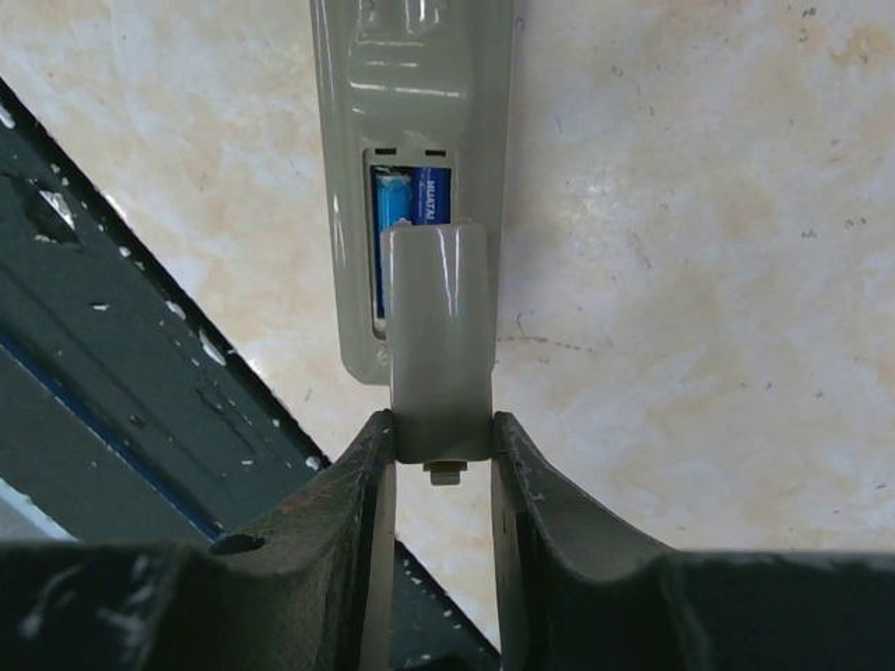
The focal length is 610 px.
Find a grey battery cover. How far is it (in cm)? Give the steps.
Pixel: (438, 329)
Edge pixels: (435, 225), (448, 477)
Span in pixels = √((448 − 435)² + (477 − 225)²) = 252 px
Actual span ≈ 5.8 cm
Distance = focal length × actual span / span in pixels = 610 × 5.8 / 252 = 14.0 cm
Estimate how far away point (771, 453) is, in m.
0.222
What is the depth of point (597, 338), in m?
0.202
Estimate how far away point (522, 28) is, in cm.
15.7
